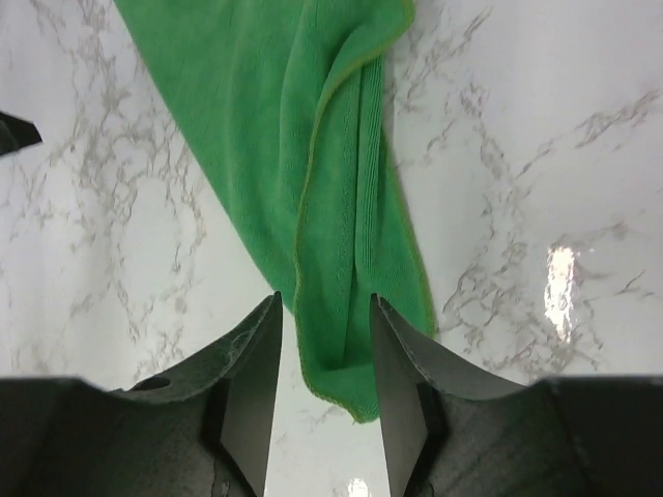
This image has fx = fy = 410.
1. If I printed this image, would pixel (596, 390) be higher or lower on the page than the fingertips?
Lower.
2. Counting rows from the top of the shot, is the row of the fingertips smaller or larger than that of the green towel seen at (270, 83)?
Larger.
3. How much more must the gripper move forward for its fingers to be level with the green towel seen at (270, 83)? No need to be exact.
Around 17 centimeters.
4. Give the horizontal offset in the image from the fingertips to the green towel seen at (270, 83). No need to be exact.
3 centimeters left.
